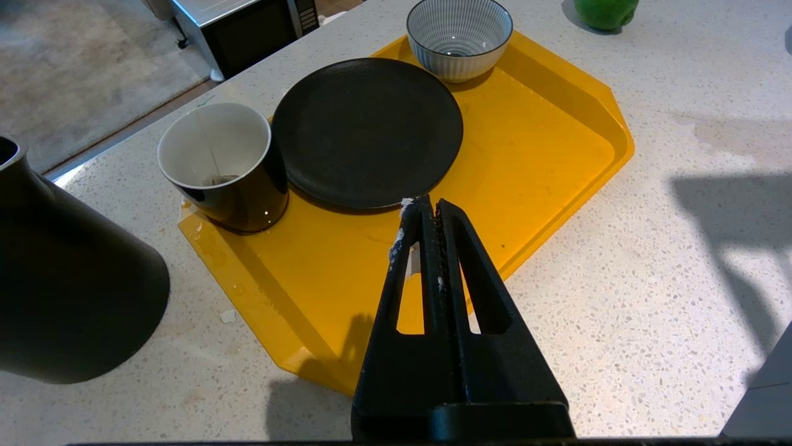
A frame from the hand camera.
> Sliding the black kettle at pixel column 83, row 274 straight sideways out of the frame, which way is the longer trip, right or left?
right
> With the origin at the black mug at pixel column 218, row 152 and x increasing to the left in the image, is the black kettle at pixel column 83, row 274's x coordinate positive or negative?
positive
